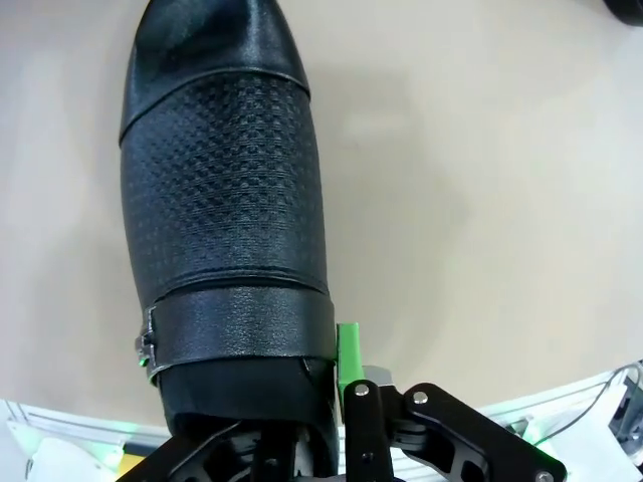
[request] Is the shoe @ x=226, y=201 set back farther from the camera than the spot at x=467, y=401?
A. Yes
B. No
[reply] B.
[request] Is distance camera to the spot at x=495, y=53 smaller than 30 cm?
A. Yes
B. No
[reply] A.
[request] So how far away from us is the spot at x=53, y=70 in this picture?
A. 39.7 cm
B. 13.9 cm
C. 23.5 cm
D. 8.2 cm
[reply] B.
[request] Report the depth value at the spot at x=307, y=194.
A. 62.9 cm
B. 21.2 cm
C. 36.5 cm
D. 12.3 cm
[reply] D.
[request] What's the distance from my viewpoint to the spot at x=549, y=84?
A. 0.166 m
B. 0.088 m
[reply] A.
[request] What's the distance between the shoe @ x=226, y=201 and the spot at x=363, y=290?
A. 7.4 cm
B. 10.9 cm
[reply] B.
